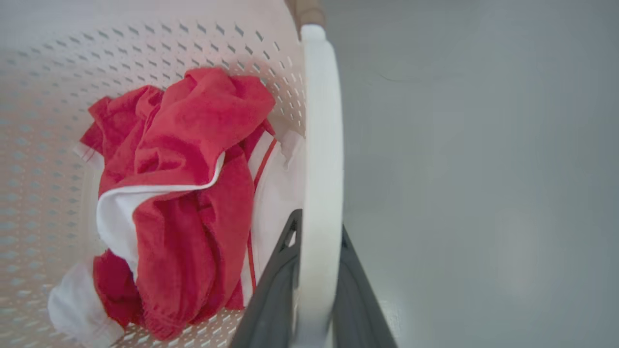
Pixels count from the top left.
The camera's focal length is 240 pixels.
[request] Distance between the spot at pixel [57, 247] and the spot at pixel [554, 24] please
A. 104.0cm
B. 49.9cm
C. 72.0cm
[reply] B
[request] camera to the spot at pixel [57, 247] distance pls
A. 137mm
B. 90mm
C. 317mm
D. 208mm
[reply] D
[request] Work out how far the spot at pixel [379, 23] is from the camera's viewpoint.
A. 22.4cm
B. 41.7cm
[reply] A
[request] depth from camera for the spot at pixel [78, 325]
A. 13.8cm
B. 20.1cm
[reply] A
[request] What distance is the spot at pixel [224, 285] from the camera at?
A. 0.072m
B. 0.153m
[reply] B
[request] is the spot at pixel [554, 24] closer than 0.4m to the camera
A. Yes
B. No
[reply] A
